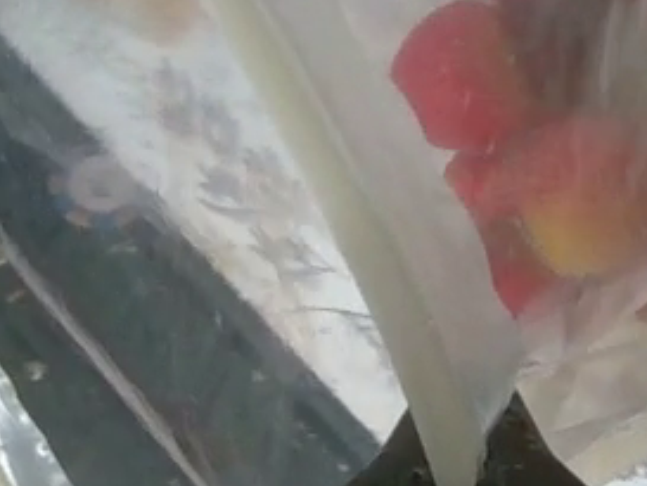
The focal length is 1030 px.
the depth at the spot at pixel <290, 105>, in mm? 74 millimetres, roughly.
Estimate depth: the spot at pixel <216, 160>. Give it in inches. It's about 10.6 inches away.
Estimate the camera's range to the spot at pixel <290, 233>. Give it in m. Estimated at 0.263 metres.
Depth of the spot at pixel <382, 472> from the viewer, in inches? I'd say 3.9 inches.
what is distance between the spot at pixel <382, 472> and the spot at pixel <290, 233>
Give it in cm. Roughly 16.6 centimetres.
